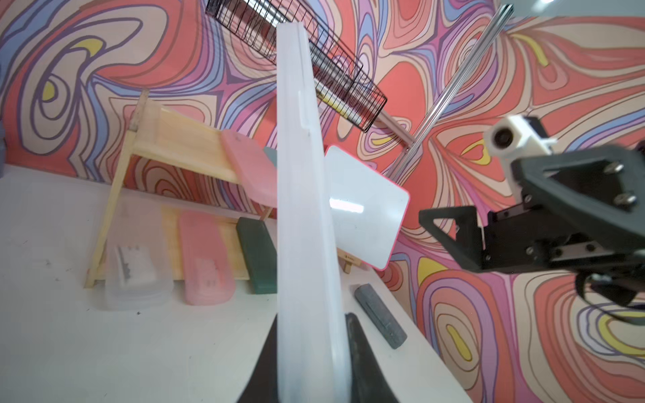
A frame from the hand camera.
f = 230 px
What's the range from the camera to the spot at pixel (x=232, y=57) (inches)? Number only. 19.7
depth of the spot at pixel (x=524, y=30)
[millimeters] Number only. 712
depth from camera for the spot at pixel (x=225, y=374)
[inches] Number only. 12.5
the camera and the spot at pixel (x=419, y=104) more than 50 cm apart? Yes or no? Yes
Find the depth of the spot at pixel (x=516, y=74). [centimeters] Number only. 70.3
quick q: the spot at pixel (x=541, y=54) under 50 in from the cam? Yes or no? Yes
